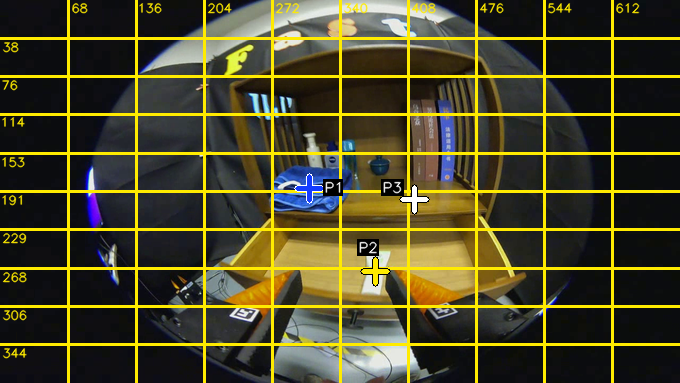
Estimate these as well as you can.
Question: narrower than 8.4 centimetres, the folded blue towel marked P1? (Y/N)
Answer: N

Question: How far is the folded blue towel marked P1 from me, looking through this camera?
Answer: I'd say 39.1 centimetres.

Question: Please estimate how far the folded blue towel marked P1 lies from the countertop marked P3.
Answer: About 24.3 centimetres.

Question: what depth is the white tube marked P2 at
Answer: 32.6 centimetres, roughly.

